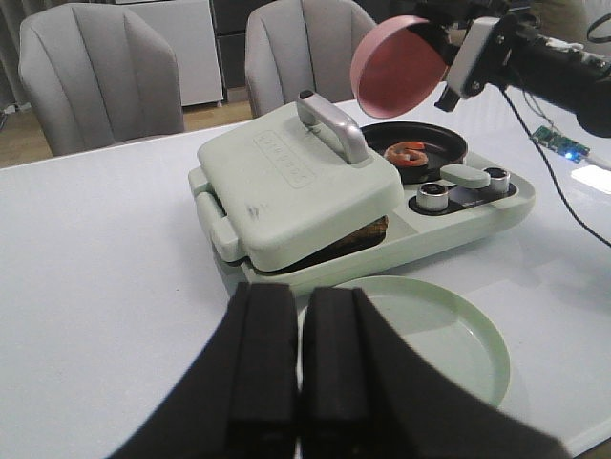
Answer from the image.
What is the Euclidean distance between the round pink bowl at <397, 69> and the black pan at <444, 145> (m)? ~0.134m.
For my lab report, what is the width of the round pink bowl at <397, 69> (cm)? ~10.3cm.
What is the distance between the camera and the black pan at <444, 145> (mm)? ~651mm.
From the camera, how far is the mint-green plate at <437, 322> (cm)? ~44.5cm.
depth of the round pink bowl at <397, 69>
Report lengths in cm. ~58.4cm.
